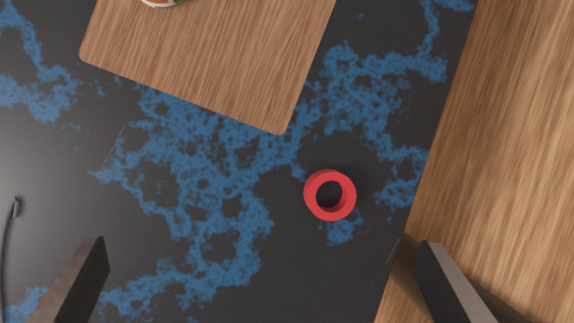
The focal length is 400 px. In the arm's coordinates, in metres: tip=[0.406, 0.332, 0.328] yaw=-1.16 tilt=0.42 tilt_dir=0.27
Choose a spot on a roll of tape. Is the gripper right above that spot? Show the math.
Roll of tape: pixel (340, 205)
Where the gripper would land: (241, 158)
Offset right in the picture ≈ 0.100 m
Offset up in the picture ≈ -0.047 m
Picture right, in the arm's axes = (cos(yaw), sin(yaw)) = (cos(-1.16), sin(-1.16)) = (0.399, -0.917)
Picture up, in the arm's axes = (-sin(yaw), cos(yaw)) = (0.917, 0.399)
Move = offset right × picture right + offset up × picture up = 0.100 × (0.399, -0.917) + (-0.047) × (0.917, 0.399) = (-0.003, -0.110) m
New position = tip + move = (0.406, 0.332) + (-0.003, -0.110) = (0.403, 0.222) m
Distance to move = √((-0.003)² + (-0.110)²) = 0.110 m
Lined up (within 0.02 m)? 0.110 ≥ 0.02, so no
